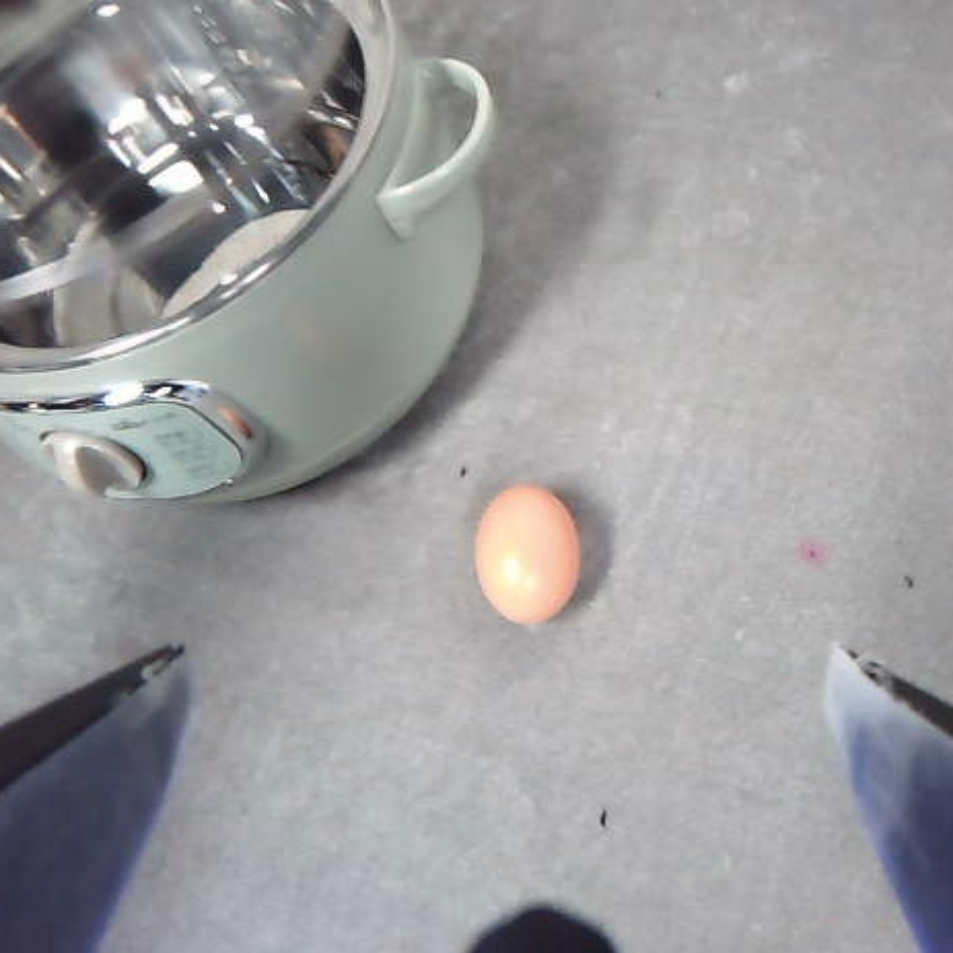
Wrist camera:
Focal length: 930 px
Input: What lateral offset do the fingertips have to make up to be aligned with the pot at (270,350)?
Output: Left 9.8 centimeters
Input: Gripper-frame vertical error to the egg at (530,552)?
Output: Down 8.3 centimeters
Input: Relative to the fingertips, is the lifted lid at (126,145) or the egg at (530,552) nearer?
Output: The egg
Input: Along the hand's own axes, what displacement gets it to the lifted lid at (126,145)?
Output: Left 19.6 centimeters / up 6.5 centimeters / forward 36.9 centimeters
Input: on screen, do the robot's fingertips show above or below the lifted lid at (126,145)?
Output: Below
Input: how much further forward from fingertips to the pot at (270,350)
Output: About 23.1 centimeters
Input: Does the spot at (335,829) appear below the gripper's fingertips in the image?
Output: Yes
